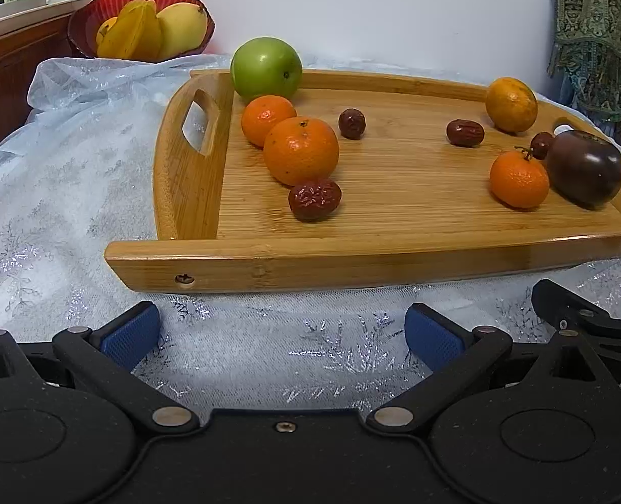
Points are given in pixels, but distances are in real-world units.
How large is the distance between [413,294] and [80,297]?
6.01 inches

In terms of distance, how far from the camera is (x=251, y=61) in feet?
0.851

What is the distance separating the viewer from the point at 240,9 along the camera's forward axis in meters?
0.560

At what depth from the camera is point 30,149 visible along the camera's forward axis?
0.257 meters

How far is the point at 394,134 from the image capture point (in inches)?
10.88

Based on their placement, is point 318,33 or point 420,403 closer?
point 420,403

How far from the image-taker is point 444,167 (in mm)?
244

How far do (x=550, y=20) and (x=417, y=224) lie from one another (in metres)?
0.783

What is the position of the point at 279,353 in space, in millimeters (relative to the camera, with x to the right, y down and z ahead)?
(-12, 39, 143)

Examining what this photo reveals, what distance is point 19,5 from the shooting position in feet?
0.958

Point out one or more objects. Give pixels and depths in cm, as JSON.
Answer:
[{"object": "green apple", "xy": [267, 68], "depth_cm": 26.1}, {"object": "red date", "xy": [315, 199], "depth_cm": 17.9}, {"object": "red bowl", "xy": [84, 26], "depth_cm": 40.2}, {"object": "stemmed mandarin", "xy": [518, 179], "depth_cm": 19.9}, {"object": "dark purple fruit", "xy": [586, 168], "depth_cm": 20.4}, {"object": "bamboo tray", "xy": [388, 251], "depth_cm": 15.1}]

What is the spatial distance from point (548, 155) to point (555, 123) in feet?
0.387

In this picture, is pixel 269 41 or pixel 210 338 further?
pixel 269 41

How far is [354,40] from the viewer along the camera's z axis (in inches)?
24.39

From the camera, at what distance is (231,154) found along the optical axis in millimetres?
235

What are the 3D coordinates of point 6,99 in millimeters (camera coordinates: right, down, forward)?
(-346, -166, 302)

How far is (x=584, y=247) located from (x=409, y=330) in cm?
12.8

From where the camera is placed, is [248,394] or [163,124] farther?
[163,124]
